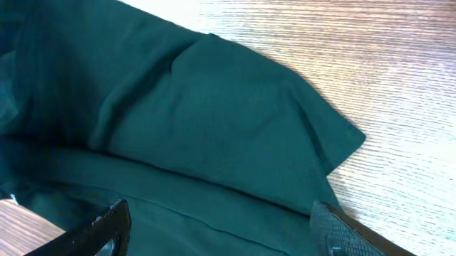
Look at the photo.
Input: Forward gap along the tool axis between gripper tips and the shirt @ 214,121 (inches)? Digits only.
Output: 5.1
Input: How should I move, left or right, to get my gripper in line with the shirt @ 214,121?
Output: left
